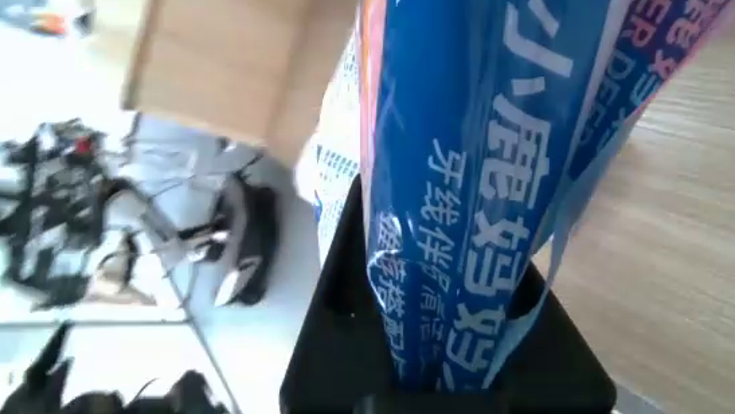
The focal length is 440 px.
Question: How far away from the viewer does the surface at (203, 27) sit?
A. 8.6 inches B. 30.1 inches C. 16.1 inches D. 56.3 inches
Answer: B

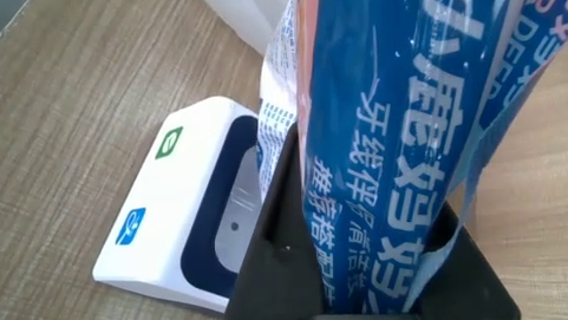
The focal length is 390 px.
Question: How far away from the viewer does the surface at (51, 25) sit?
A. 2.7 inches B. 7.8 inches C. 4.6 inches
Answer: B

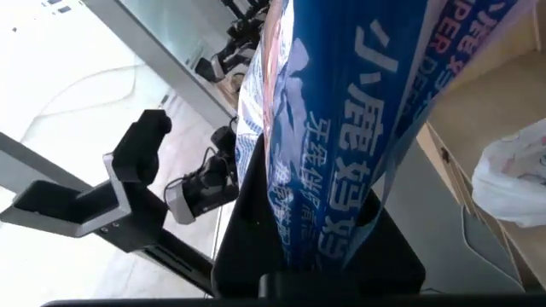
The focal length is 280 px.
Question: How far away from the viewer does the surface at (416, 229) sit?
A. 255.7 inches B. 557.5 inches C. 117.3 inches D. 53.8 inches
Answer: D

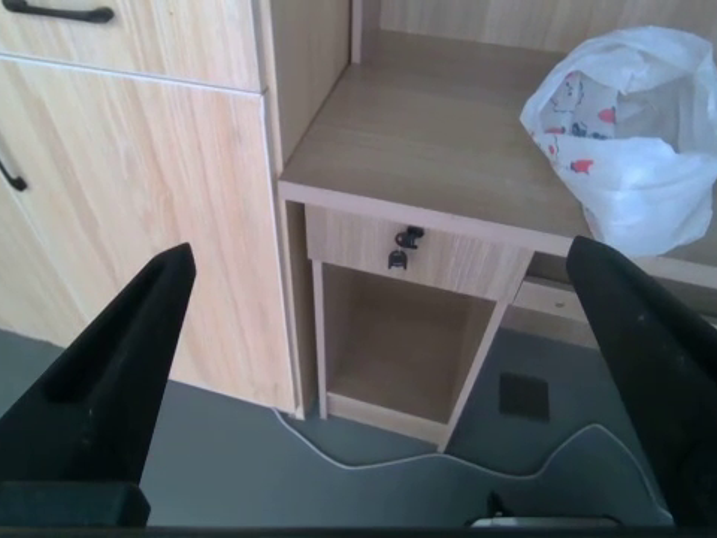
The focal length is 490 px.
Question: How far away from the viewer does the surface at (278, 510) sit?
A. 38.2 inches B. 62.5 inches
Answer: A

